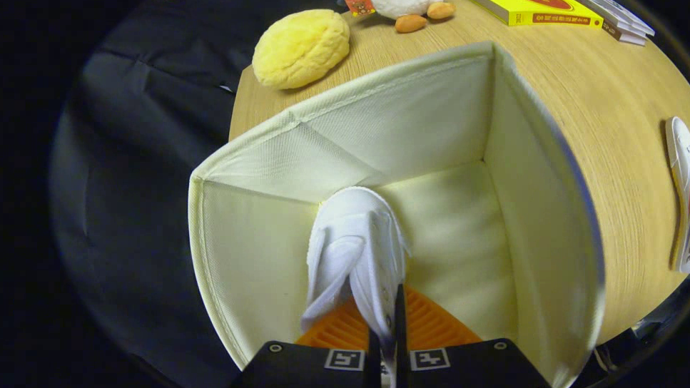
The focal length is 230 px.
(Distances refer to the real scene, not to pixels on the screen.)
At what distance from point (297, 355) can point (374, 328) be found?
0.04 m

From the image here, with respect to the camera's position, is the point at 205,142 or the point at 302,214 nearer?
the point at 302,214

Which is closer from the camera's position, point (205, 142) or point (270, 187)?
point (270, 187)

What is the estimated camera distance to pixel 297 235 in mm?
214

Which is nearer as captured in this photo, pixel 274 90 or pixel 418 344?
pixel 418 344

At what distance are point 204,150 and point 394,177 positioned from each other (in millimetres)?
797

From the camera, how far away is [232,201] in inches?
6.42

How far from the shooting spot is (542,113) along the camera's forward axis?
0.187 feet

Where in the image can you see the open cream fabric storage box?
(544, 227)

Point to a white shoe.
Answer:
[354, 249]

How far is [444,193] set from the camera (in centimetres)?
21.2

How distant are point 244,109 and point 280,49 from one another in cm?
22.4

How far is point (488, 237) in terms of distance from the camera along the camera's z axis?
0.19 meters

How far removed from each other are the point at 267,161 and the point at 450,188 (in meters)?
0.17

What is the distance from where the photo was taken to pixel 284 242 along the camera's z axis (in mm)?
199

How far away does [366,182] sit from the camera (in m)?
0.22

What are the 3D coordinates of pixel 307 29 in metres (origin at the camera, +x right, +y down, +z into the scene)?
(-0.066, -0.257, 0.244)

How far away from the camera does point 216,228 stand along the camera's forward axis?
14.6cm

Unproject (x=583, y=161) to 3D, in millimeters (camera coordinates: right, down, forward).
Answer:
(252, -42, 151)
